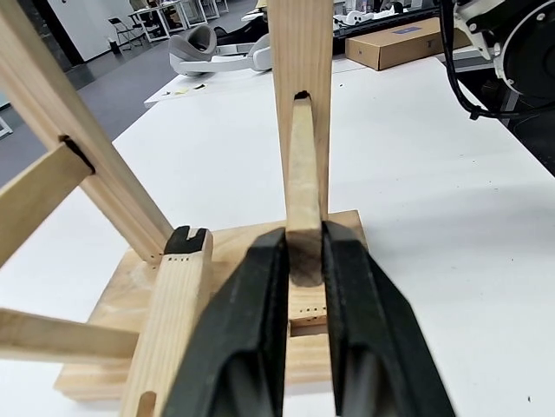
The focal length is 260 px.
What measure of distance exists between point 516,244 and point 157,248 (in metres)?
0.318

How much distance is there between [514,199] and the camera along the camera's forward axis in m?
0.271

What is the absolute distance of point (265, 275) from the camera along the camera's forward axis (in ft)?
0.223

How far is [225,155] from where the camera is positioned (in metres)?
0.439

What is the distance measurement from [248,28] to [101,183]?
856 millimetres

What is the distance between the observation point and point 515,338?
18.0cm

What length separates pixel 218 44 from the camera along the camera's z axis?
819 mm

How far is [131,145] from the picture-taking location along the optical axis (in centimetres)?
52.8

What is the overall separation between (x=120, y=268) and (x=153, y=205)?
0.079m

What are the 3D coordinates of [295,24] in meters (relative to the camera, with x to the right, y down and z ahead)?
(0.001, -0.088, 0.117)

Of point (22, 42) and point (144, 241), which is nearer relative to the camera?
point (22, 42)

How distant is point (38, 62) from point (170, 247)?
0.443ft

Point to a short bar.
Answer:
(174, 321)

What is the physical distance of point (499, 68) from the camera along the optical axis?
0.196 meters

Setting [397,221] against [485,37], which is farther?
[397,221]

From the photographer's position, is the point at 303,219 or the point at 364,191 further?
the point at 364,191

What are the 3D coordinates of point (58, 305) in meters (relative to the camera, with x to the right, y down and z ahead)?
(-0.244, 0.086, 0.272)

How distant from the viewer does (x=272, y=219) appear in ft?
1.013

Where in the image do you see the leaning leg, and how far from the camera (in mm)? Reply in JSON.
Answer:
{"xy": [299, 43], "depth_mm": 122}
